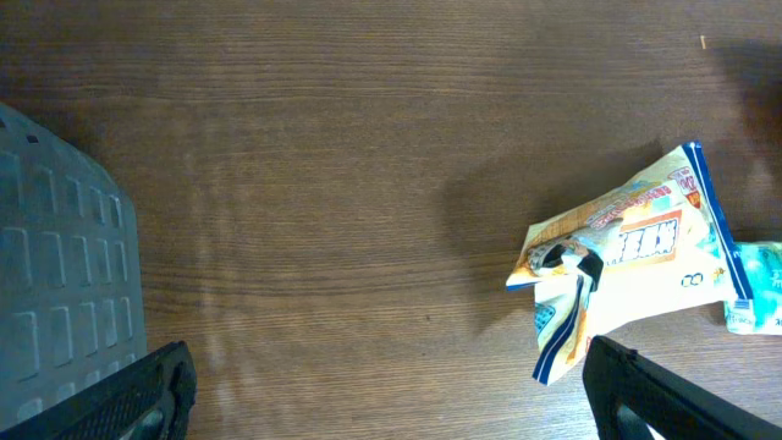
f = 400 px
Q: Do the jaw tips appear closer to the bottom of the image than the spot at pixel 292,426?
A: No.
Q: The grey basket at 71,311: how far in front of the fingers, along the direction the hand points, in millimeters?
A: 99 mm or so.
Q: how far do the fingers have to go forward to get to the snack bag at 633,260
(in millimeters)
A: Approximately 185 mm.
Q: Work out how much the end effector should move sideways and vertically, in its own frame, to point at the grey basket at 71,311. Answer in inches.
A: It's 6.9 in to the left and 2.6 in down in the gripper's frame.
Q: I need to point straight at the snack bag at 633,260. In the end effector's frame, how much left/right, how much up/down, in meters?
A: The sideways and vertical offset from the gripper's axis to the snack bag at 633,260 is 0.183 m to the right and 0.087 m down.
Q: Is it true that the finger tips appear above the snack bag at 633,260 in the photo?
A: No.
